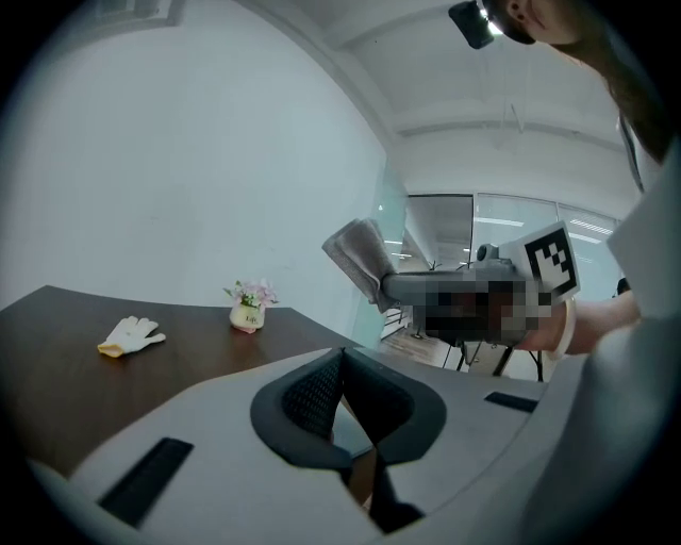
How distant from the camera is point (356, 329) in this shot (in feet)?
5.516

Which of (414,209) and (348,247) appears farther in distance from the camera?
(414,209)

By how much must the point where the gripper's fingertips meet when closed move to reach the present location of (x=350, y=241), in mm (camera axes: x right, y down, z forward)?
(-1, -84, 49)

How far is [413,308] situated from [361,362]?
80mm

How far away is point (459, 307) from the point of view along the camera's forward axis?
119 millimetres

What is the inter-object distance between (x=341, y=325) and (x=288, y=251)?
858 mm

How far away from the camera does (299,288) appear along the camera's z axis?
1029mm

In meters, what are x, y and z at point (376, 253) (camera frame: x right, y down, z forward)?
(0.033, -0.018, 0.162)

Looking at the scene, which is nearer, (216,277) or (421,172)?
(216,277)

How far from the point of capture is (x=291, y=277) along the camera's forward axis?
0.965 metres

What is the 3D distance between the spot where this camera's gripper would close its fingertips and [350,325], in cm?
153.8

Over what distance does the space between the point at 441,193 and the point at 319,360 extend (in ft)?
9.315

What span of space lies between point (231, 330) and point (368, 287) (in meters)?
0.565

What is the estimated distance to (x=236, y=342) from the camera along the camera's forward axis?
430 mm

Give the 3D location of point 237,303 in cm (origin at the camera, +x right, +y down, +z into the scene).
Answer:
(-38.7, 12.1, 52.3)

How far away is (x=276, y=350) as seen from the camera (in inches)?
17.96

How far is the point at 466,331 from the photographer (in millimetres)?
131

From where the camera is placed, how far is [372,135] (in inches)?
58.68

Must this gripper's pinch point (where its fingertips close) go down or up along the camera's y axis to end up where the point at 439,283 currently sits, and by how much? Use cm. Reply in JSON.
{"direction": "up", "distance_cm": 4.2}

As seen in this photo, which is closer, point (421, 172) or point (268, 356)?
point (268, 356)

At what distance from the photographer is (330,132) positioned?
101.0 centimetres

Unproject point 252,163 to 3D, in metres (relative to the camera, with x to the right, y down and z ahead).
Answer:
(-0.455, -0.542, 0.657)

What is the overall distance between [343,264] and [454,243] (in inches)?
151.86

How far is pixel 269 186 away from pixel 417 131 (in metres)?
3.035

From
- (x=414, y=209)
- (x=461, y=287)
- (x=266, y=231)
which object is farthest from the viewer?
(x=414, y=209)

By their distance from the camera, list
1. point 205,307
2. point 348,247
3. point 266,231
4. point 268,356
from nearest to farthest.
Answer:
point 348,247, point 268,356, point 205,307, point 266,231

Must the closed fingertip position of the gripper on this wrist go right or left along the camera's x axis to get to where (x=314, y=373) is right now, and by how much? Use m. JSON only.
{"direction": "left", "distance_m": 0.023}
